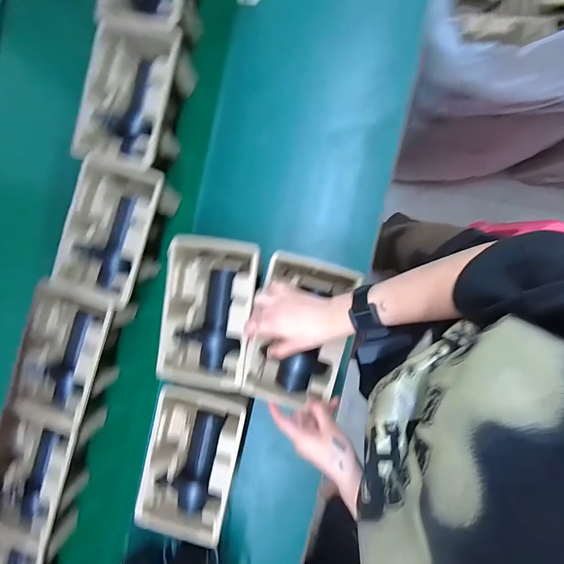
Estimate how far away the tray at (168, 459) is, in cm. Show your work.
Edges: (207, 391), (176, 539)
True size ≈ 25.2 cm
Size in the image = sqrt((207 - 176)^2 + (539 - 391)^2) = 151 px
Focal length ≈ 320 px
Depth = focal length * true size / size in the image = 320 * 25.2 / 151 = 53.4 cm
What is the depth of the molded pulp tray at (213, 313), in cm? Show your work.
Edges: (216, 237), (194, 387)
True size ≈ 25.6 cm
Size in the image = sqrt((216 - 194)^2 + (387 - 237)^2) = 152 px
Depth = focal length * true size / size in the image = 320 * 25.6 / 152 = 53.9 cm
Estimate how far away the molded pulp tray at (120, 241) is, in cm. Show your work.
Edges: (133, 164), (93, 295)
True size ≈ 24.4 cm
Size in the image = sqrt((133 - 93)^2 + (295 - 164)^2) = 137 px
Depth = focal length * true size / size in the image = 320 * 24.4 / 137 = 57.0 cm
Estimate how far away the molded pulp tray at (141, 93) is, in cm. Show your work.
Edges: (175, 28), (144, 169)
True size ≈ 25.2 cm
Size in the image = sqrt((175 - 144)^2 + (169 - 28)^2) = 144 px
Depth = focal length * true size / size in the image = 320 * 25.2 / 144 = 56.0 cm
